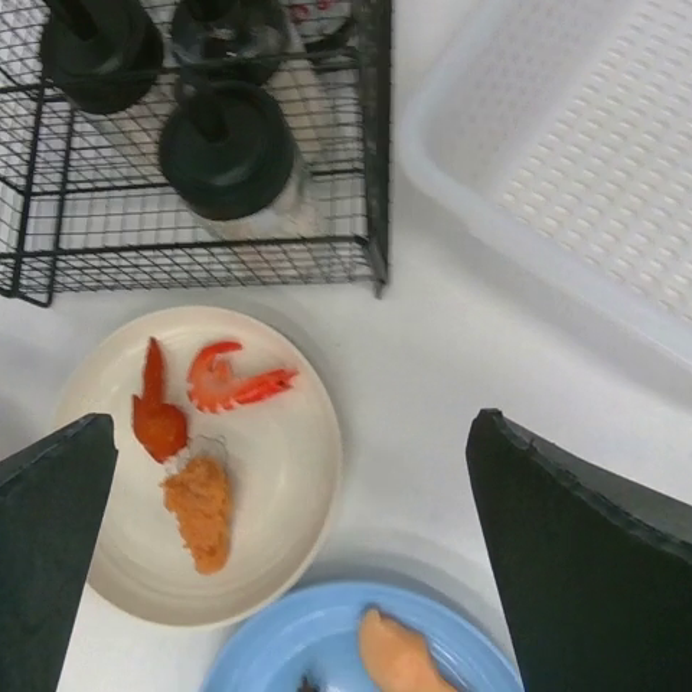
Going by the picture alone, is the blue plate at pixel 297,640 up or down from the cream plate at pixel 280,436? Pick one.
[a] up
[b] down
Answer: [b] down
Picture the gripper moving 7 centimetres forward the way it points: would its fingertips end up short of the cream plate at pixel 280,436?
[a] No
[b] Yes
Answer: [b] Yes
